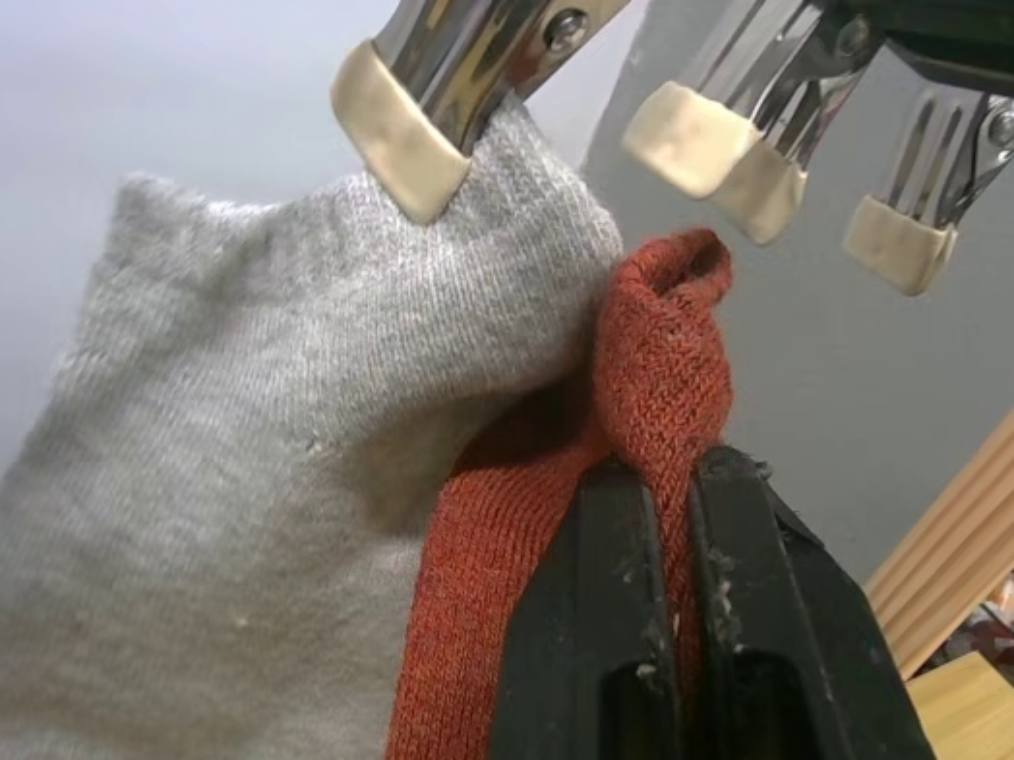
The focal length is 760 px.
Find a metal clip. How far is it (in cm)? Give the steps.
Location: (730, 132)
Endpoints: (693, 196), (822, 8)
Size in pixels = √((822 - 693)² + (196 - 8)²) = 228 px
Actual size ≈ 2.9 cm
Distance = focal length · actual size / size in pixels = 760 · 2.9 / 228 = 9.7 cm
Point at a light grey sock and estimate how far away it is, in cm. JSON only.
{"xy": [279, 378], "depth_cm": 9.6}
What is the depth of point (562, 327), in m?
0.095
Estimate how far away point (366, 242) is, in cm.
9.4
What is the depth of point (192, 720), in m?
0.120
